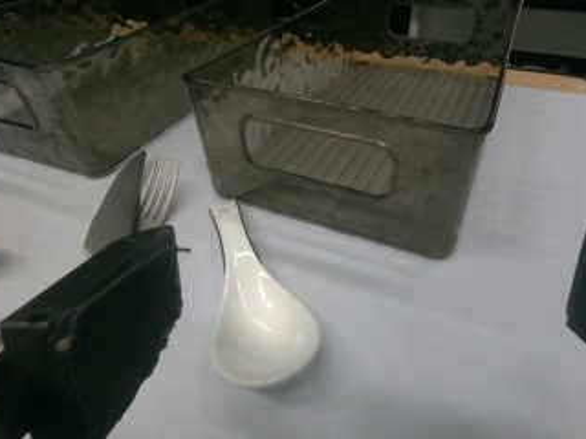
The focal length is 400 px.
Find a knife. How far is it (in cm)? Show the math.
Location: (114, 222)
Endpoints: (105, 198), (136, 213)
Size in pixels = sqrt((136 - 105)^2 + (213 - 198)^2) = 34 px
Actual size: about 2.0 cm
Depth = focal length * actual size / size in pixels = 400 * 2.0 / 34 = 23.5 cm
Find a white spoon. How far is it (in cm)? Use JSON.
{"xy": [266, 330], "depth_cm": 16.7}
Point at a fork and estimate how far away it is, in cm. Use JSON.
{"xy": [160, 185], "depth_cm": 26.0}
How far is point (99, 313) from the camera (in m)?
0.061
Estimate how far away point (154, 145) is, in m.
0.300
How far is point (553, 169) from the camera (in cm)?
27.2
